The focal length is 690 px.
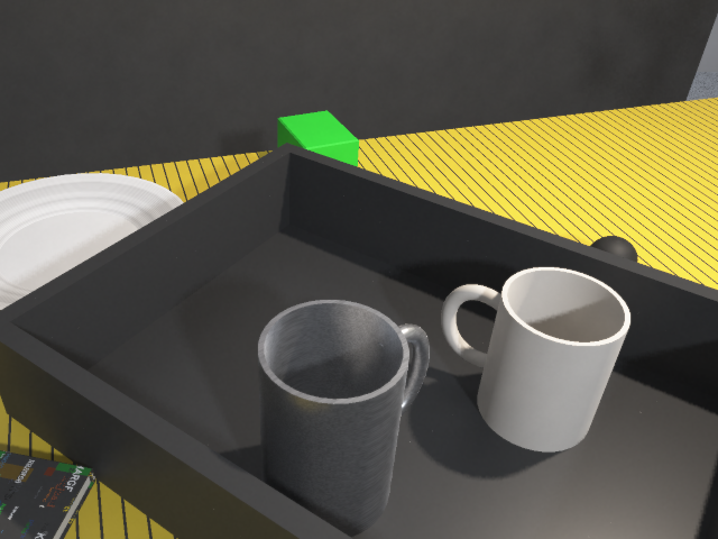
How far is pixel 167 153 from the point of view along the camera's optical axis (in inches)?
39.97

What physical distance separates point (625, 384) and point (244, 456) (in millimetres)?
265

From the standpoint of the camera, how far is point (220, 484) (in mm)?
309

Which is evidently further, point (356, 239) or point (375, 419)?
point (356, 239)

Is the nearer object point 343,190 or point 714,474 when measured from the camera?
point 714,474

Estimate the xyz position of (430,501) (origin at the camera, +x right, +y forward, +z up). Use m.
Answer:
(0.040, 0.396, -0.132)

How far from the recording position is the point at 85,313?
438mm

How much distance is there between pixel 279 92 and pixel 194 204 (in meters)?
0.57

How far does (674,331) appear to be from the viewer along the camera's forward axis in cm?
47.2

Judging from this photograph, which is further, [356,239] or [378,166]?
[378,166]

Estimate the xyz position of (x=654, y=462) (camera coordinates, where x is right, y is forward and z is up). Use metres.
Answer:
(0.180, 0.431, -0.117)

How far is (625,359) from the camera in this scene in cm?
50.3

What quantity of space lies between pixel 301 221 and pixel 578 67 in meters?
0.78

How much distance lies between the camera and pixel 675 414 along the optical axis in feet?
1.52

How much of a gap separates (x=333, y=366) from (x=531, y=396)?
118 millimetres

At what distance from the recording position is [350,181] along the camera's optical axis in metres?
0.56

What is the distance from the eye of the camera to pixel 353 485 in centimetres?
34.6

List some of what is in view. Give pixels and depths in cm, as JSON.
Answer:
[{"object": "plate", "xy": [40, 233], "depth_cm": 58.4}, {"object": "mug", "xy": [336, 435], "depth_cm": 31.9}]
